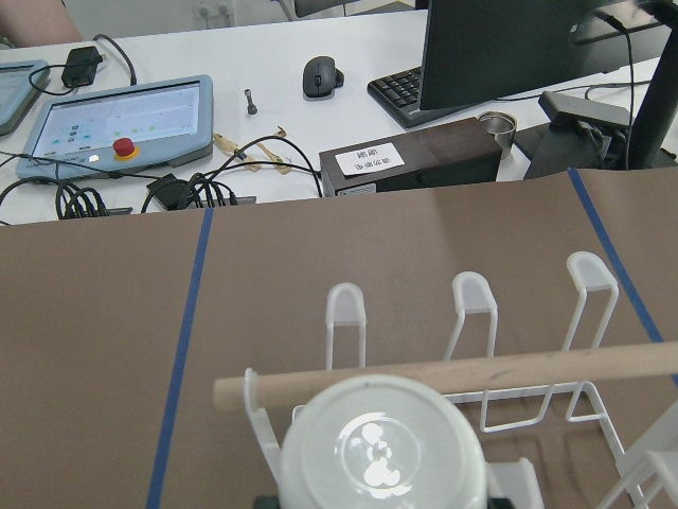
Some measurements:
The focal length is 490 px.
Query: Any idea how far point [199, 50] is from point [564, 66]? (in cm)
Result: 72.7
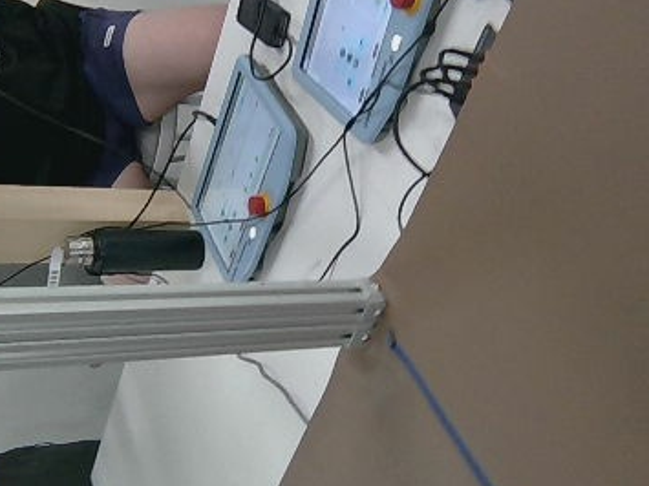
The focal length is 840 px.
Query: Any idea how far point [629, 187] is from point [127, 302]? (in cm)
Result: 38.3
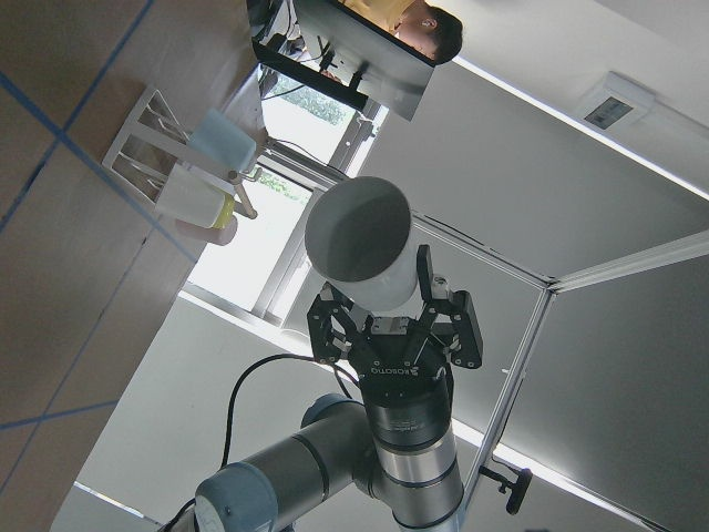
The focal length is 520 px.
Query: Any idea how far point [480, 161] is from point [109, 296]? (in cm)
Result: 226.3
